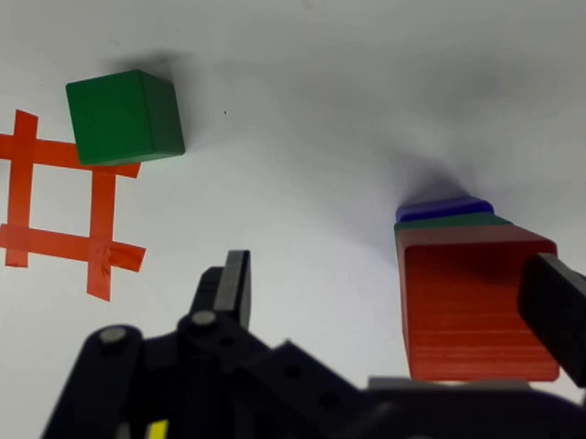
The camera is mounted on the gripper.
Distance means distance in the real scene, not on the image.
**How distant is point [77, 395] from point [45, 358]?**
roughly 12.9 inches

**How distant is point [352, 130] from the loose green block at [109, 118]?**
roughly 5.9 inches

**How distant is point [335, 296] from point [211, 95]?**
roughly 6.2 inches

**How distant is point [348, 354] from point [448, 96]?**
roughly 7.1 inches

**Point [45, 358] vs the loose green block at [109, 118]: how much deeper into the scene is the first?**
roughly 3.3 inches

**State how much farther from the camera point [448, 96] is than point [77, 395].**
roughly 8.6 inches

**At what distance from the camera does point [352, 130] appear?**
roughly 12.5 inches

